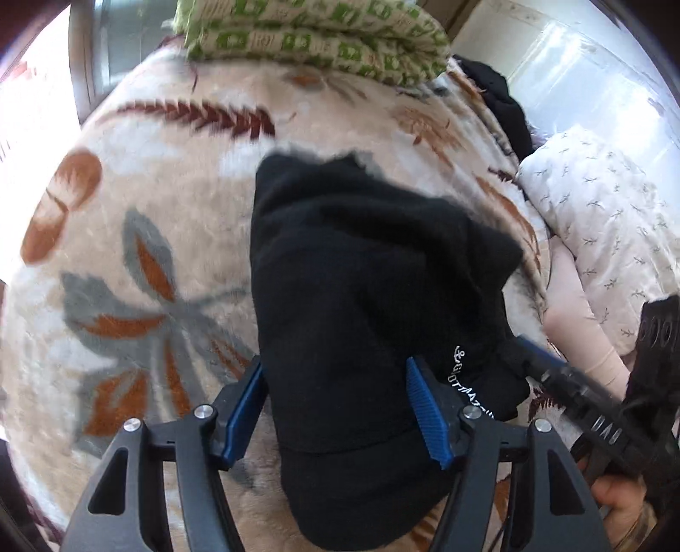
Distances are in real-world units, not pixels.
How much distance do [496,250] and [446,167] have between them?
0.18 metres

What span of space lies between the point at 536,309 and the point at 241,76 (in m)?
0.46

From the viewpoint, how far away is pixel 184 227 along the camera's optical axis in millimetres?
139

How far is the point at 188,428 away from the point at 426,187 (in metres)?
0.28

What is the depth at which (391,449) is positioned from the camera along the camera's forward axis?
9.6cm

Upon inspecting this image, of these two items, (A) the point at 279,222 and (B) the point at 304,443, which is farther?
(A) the point at 279,222

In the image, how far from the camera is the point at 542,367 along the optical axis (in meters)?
0.12

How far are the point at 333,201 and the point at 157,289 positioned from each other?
0.348ft

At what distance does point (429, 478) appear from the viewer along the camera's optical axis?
0.300ft

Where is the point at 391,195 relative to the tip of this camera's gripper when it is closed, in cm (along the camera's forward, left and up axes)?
(0.4, -3.1, 8.8)

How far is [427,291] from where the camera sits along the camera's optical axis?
125 mm

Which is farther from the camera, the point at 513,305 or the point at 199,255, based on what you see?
the point at 513,305

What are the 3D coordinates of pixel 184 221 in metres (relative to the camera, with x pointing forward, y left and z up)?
(0.141, 0.096, 0.044)

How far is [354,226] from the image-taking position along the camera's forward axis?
4.69 inches

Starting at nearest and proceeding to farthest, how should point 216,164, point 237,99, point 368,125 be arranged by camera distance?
point 216,164
point 237,99
point 368,125

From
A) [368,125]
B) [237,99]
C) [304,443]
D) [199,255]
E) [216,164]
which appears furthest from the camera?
[368,125]

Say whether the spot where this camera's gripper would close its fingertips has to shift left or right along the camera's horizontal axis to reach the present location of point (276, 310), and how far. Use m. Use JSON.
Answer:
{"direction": "left", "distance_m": 0.024}

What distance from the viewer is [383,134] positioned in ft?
0.85

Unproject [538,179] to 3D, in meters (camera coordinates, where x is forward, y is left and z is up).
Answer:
(0.318, -0.350, 0.194)

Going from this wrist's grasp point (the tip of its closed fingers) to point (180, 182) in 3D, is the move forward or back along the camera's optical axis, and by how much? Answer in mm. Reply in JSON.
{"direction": "forward", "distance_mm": 20}

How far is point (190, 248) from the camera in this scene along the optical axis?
0.14 m

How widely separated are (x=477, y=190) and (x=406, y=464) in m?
0.29

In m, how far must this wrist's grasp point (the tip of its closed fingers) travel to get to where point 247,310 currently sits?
0.05

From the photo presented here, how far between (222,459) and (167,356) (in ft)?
0.25

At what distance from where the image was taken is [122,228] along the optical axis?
12.3 centimetres

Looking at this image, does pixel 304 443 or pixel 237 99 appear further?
pixel 237 99

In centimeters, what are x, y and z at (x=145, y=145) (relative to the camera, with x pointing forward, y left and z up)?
(15.2, 16.2, 12.4)
